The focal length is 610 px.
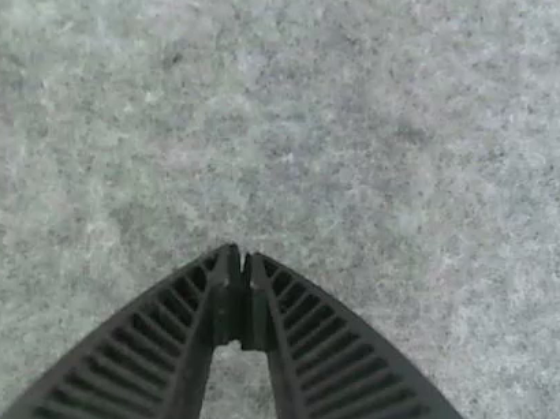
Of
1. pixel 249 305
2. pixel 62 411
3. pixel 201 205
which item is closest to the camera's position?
pixel 62 411

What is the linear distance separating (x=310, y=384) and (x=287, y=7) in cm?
9.9

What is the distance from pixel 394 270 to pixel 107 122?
0.079 meters

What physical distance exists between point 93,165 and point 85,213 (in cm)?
1.1

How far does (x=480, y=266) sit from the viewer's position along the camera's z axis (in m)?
0.164

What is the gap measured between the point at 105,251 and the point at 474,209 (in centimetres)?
9.5

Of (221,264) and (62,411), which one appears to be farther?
(221,264)

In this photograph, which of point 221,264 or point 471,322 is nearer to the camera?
point 221,264

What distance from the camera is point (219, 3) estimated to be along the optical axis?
151 millimetres

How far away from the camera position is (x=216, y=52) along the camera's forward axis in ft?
0.492

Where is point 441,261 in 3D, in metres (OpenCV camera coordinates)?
(0.042, 0.013, 0.161)

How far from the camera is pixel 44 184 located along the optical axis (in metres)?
0.138

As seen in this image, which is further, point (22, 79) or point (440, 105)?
point (440, 105)

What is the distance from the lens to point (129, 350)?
10.3 centimetres

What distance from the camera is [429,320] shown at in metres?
0.159

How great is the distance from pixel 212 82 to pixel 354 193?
45 mm

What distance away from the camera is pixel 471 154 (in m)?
0.166

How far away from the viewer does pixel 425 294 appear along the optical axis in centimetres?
15.9

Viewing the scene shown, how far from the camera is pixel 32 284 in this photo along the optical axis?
136 mm

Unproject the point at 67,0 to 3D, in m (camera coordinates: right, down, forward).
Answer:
(-0.050, -0.049, 0.142)

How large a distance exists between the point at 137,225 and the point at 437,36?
9.5cm

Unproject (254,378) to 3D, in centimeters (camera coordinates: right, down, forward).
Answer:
(-0.6, 3.9, 14.7)

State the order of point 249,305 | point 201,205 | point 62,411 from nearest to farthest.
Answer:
1. point 62,411
2. point 249,305
3. point 201,205
